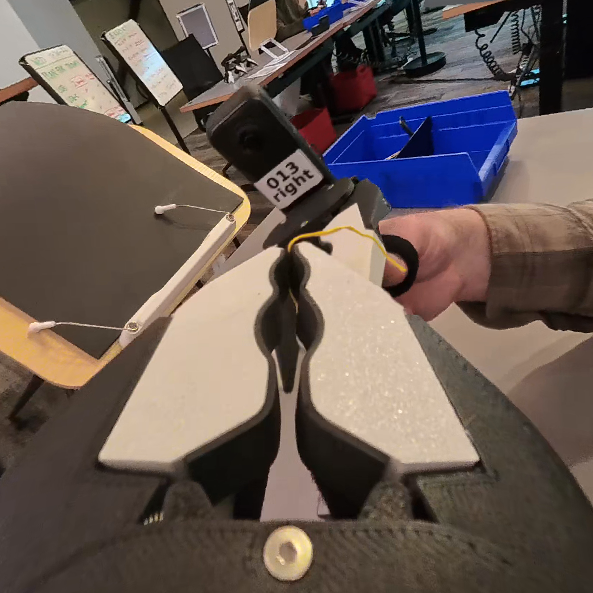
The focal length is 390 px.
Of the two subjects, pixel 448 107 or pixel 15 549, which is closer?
pixel 15 549

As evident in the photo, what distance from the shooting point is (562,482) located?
6.2cm

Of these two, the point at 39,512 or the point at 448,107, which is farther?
the point at 448,107

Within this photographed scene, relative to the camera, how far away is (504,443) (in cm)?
6.7

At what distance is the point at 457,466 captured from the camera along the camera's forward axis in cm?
6.4

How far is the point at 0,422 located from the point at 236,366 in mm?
2478

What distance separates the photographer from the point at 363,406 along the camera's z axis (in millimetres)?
73

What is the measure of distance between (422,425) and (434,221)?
215 mm

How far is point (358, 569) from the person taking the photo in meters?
0.049

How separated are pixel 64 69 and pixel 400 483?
1.755 meters

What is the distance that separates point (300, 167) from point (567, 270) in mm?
213

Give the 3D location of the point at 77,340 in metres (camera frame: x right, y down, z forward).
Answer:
(-0.213, 0.042, 0.381)

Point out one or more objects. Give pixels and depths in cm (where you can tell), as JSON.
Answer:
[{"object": "thin yellow thread", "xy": [339, 229]}, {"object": "blue bin", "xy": [429, 166], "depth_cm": 58.9}]

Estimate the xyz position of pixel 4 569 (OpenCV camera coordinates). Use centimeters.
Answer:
(-3.8, 3.5, 5.2)

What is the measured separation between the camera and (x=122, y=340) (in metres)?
0.387

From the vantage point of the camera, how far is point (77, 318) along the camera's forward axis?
38.8cm

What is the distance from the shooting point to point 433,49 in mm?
4050
